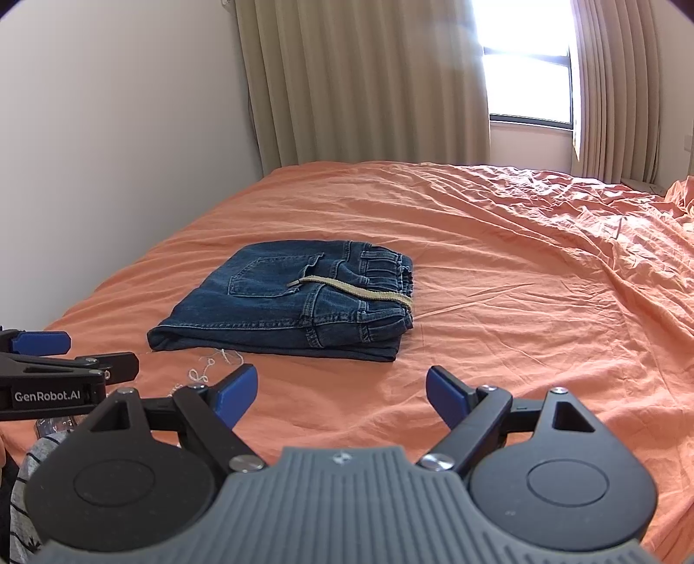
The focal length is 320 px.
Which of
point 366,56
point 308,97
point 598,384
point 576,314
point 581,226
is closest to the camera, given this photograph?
point 598,384

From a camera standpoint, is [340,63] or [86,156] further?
[340,63]

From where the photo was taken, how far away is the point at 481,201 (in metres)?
0.759

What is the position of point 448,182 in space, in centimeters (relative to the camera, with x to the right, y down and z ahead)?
(31.9, -34.0, 92.8)

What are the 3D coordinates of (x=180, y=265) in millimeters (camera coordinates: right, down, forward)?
(-336, -55, 595)

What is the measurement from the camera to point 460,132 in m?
1.543

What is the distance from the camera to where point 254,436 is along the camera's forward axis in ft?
0.910

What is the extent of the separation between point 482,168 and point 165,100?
1.400 meters

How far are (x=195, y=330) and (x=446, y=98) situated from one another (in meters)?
1.692

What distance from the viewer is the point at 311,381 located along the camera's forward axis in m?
0.336

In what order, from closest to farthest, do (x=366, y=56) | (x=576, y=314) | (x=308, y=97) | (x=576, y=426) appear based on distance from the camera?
(x=576, y=426)
(x=576, y=314)
(x=366, y=56)
(x=308, y=97)

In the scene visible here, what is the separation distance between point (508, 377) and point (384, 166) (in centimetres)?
102.7

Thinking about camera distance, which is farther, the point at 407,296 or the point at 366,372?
the point at 407,296

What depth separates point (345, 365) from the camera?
35.4 cm

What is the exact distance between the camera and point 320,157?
1.834m

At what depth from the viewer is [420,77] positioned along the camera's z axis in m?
1.430

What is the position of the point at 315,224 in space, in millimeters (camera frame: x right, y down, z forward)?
(-67, -153, 712)

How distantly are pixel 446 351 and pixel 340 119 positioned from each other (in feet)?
5.629

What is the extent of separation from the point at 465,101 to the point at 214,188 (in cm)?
142.5

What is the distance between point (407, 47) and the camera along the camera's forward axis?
1.343m

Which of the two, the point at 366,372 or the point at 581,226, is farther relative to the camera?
the point at 581,226

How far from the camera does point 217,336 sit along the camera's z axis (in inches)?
14.97

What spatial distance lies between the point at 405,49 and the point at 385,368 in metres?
1.736
